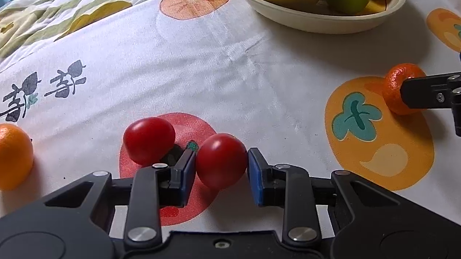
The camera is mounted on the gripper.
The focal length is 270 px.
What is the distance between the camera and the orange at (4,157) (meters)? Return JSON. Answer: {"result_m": 0.155}
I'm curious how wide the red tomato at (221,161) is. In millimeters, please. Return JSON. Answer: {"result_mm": 31}
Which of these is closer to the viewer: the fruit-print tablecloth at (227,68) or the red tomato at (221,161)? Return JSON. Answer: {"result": "red tomato"}
